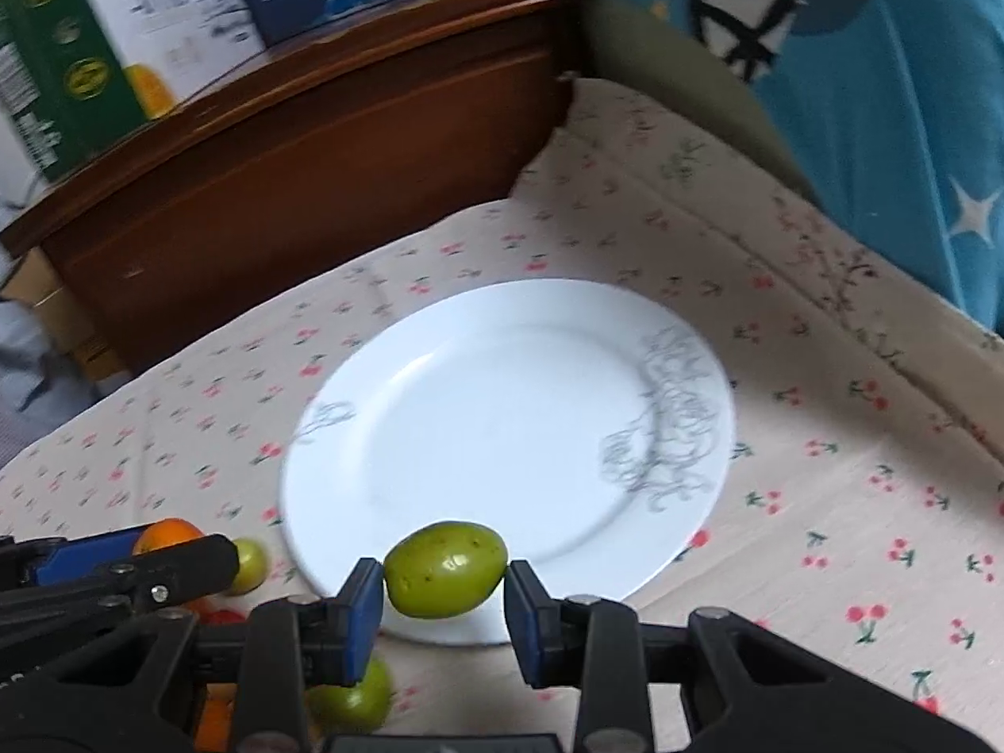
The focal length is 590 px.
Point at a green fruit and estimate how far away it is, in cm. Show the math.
Position in the image: (450, 565)
Edges: (438, 523), (455, 616)
Apparent size = sqrt((455 - 438)^2 + (616 - 523)^2) = 95 px
True size ≈ 2.4 cm
Distance from the camera = focal length * true size / apparent size = 590 * 2.4 / 95 = 14.9 cm
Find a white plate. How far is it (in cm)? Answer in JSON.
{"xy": [560, 414], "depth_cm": 26.5}
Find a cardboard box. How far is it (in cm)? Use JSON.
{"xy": [101, 17], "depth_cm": 27.5}
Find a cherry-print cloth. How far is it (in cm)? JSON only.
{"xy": [895, 518], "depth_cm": 17.3}
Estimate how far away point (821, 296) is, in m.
0.207
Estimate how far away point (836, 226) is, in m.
0.178
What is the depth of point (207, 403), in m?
0.370
